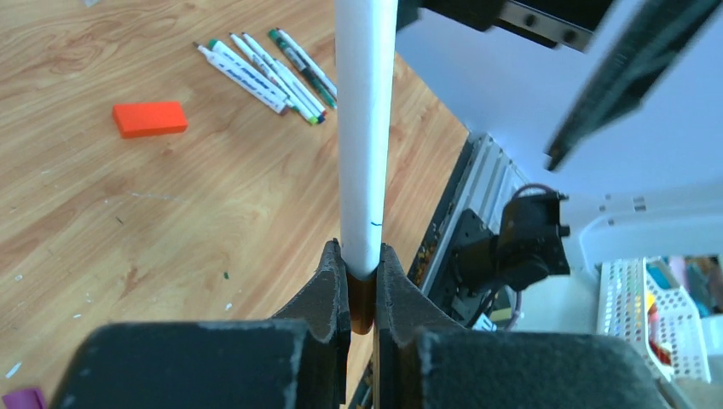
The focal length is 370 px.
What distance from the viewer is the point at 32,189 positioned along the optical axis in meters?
0.247

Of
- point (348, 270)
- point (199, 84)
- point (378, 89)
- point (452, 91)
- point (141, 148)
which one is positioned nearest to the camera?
point (378, 89)

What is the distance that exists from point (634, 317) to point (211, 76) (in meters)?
0.720

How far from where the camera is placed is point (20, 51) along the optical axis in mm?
275

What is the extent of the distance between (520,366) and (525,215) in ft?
1.281

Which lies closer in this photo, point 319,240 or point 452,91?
point 319,240

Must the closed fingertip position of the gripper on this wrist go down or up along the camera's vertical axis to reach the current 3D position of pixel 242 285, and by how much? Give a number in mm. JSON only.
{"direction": "down", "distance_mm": 47}

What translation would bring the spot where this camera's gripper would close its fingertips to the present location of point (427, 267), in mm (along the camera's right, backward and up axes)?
(74, -306, -56)

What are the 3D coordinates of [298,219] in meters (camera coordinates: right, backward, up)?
(-0.069, -0.366, -0.011)

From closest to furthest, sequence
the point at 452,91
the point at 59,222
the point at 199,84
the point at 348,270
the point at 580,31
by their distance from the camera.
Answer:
the point at 348,270, the point at 580,31, the point at 59,222, the point at 199,84, the point at 452,91

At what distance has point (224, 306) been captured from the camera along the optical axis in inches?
11.53

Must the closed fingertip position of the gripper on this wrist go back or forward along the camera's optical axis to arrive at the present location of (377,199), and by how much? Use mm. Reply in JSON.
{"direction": "back", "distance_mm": 50}

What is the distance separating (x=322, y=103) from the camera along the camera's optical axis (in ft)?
1.475

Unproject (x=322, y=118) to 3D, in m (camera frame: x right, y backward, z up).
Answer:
(-0.053, -0.428, 0.104)

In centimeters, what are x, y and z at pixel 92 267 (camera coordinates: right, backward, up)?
(-19.0, -25.1, -4.1)

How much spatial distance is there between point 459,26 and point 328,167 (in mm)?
349

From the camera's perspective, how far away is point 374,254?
11.1cm

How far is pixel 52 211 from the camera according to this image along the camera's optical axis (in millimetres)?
249

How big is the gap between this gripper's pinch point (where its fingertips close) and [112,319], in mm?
205

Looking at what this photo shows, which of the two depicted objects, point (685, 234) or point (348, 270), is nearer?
point (348, 270)

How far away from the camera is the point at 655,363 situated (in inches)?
21.44

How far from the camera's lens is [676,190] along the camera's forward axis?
1.074 feet

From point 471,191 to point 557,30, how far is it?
41.2cm

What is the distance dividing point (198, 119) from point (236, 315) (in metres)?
0.183

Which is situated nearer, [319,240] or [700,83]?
[319,240]

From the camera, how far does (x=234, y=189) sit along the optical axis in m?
0.336
